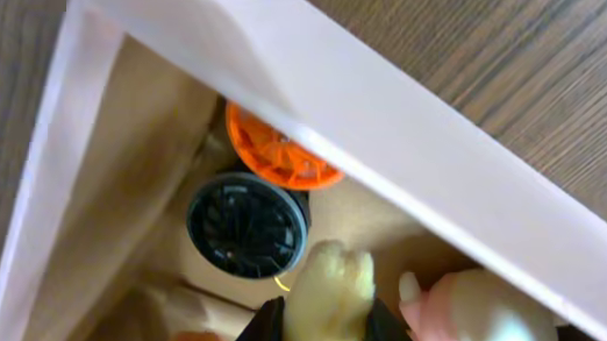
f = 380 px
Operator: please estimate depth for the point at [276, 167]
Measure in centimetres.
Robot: 13.3cm from the camera.
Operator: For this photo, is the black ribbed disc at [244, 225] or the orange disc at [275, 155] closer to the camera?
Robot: The orange disc is nearer the lens.
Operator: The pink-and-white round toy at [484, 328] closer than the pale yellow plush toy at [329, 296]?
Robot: No
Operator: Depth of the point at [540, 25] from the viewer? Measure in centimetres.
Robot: About 12.5cm.
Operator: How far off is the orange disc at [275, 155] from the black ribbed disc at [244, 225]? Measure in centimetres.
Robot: The distance is about 3.6cm.
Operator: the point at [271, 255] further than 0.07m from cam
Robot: Yes
